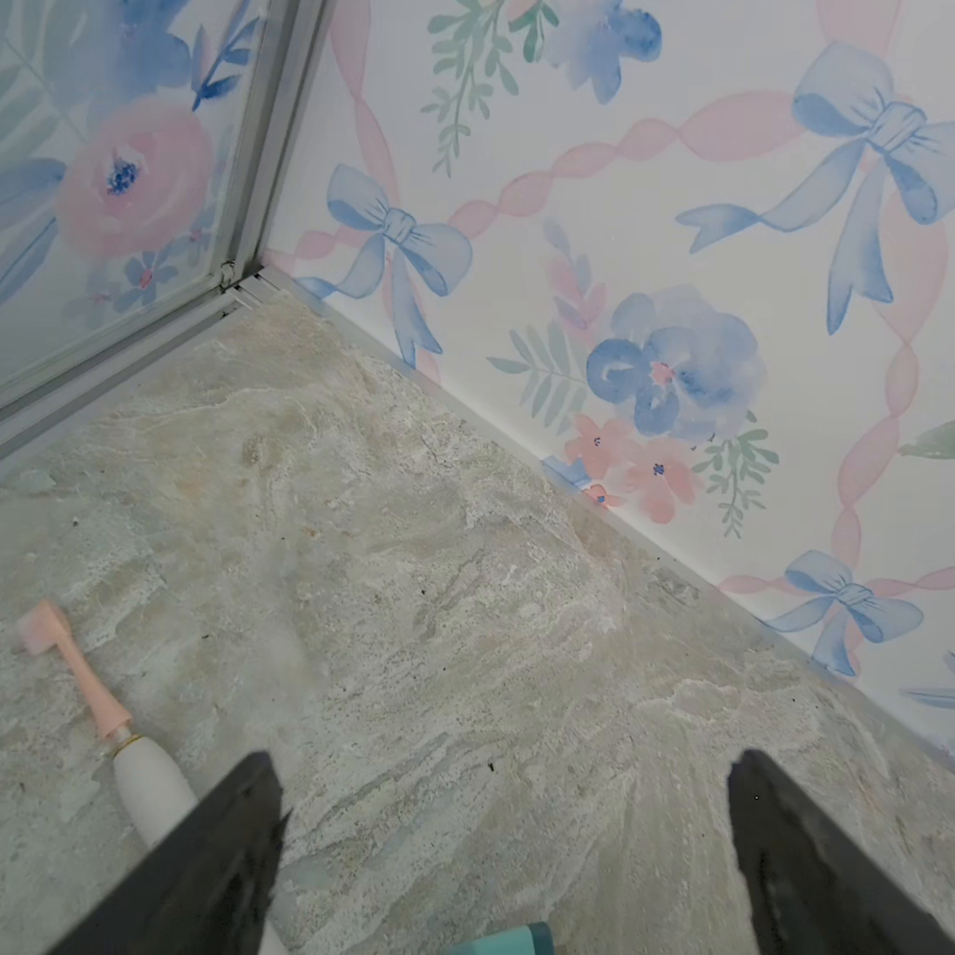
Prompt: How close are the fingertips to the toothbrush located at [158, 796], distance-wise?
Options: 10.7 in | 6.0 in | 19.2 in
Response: 10.7 in

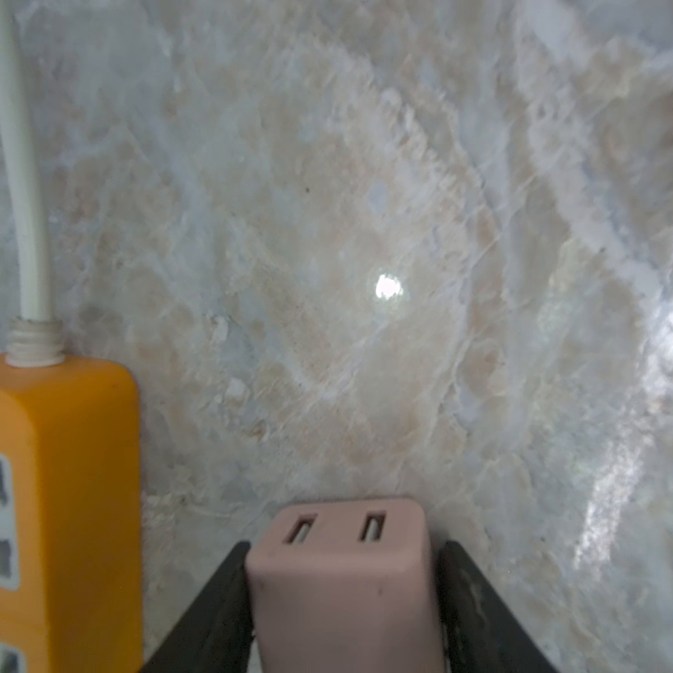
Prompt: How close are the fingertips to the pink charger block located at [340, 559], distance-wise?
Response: 0.7 in.

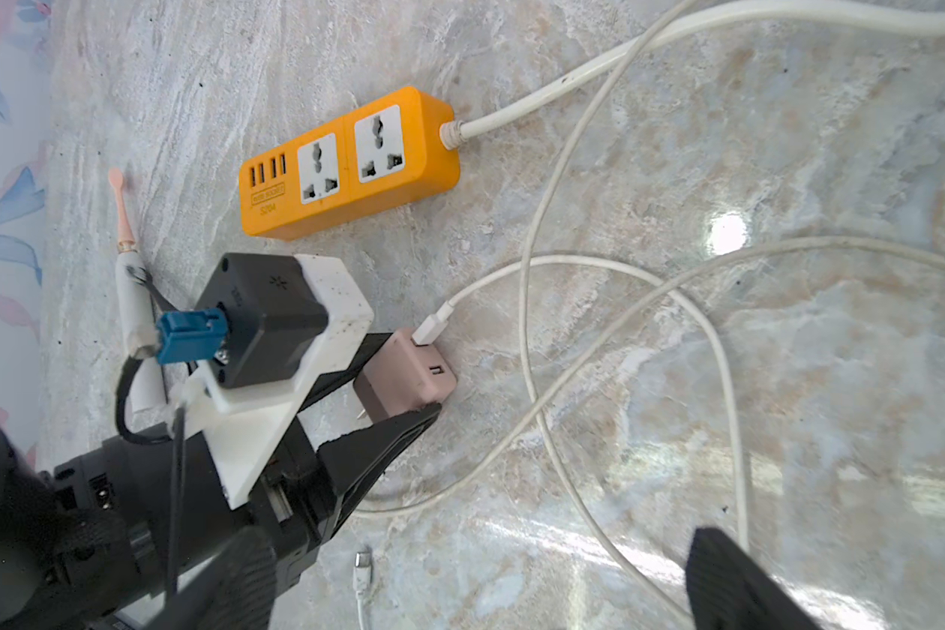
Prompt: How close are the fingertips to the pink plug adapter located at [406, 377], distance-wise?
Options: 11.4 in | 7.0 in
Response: 7.0 in

